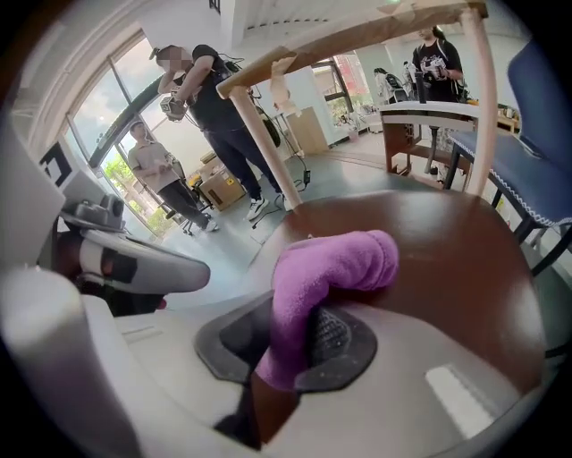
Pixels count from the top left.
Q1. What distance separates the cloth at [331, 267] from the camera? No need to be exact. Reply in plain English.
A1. I'd say 3 inches.

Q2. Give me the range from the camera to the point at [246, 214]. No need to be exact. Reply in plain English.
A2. 55 inches from the camera.

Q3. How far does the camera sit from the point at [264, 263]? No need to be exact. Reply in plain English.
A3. It's 8 inches away.

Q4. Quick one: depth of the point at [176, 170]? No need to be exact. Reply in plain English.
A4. It's roughly 59 inches from the lens.

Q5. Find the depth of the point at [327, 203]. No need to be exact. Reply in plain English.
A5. The depth is 9 inches.

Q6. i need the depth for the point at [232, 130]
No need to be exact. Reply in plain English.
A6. It's 29 inches away.

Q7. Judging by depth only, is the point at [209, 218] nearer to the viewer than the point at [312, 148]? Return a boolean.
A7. True

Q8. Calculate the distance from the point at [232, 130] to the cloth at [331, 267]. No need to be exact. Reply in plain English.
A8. I'd say 39 inches.

